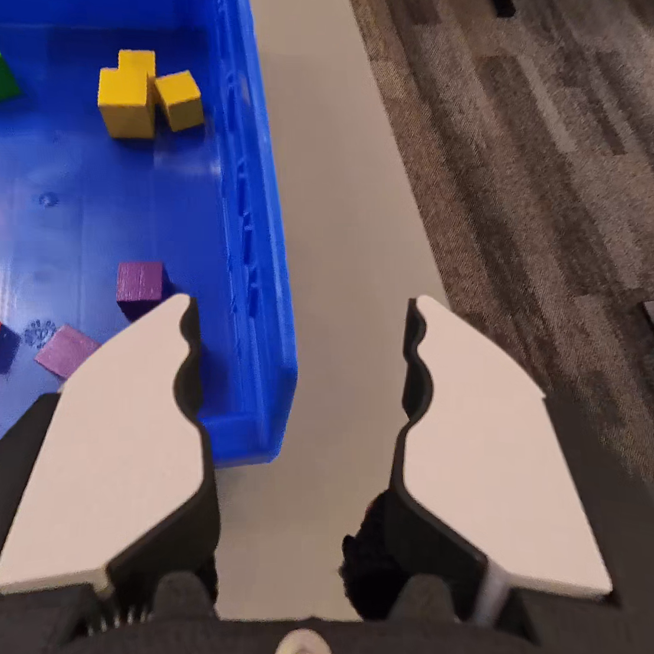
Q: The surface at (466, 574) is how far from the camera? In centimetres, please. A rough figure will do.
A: 7 centimetres
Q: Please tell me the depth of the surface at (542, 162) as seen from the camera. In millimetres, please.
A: 1654 millimetres
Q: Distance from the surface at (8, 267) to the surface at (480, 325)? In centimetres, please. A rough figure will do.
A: 129 centimetres
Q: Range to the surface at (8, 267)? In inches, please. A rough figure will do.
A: 9 inches
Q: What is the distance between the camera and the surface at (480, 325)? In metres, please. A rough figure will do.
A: 1.38 metres
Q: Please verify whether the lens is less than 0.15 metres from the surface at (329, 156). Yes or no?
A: No
